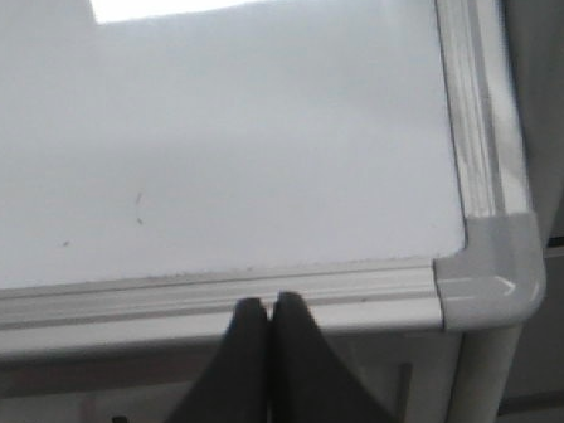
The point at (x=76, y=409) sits 28 cm from the camera.
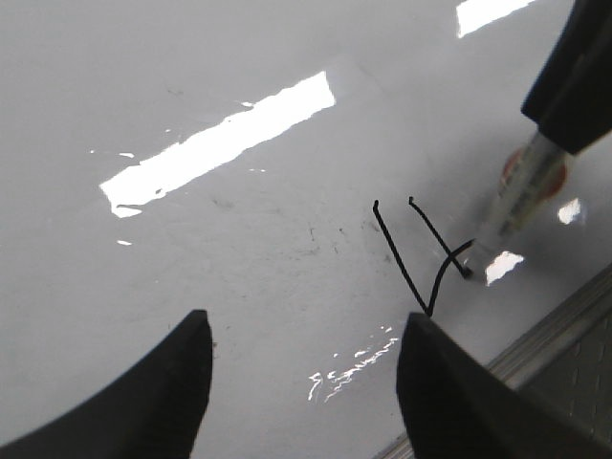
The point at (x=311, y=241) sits 25 cm from the camera.
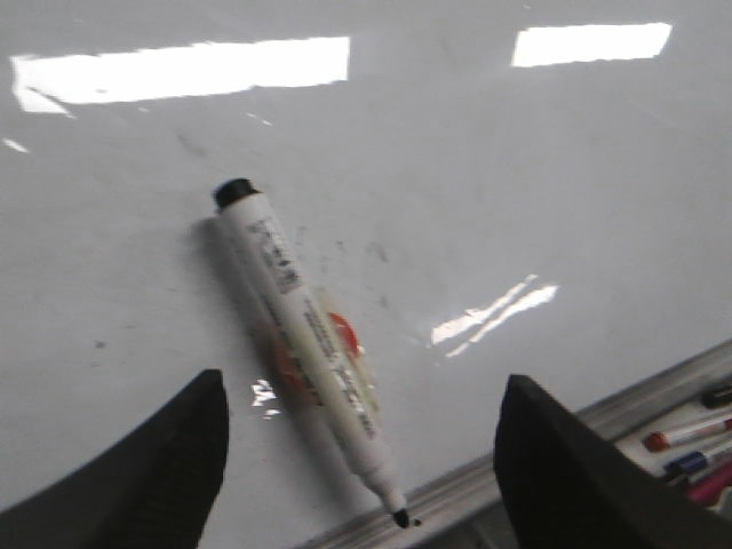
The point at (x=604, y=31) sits 32 cm from the camera.
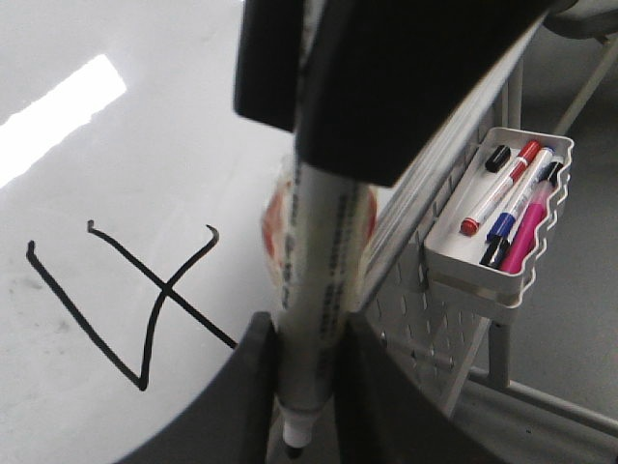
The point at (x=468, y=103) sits 32 cm from the camera.
